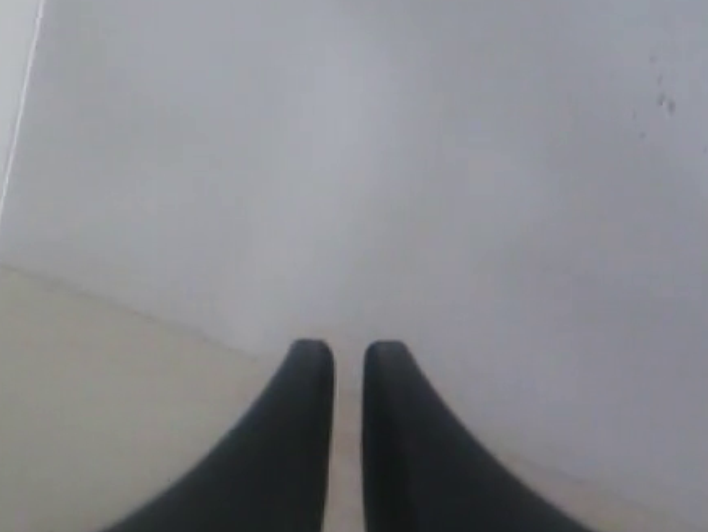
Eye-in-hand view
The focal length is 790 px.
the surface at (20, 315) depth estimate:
28 inches
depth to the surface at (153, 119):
28 inches
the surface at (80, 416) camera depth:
23 inches
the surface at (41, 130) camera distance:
29 inches
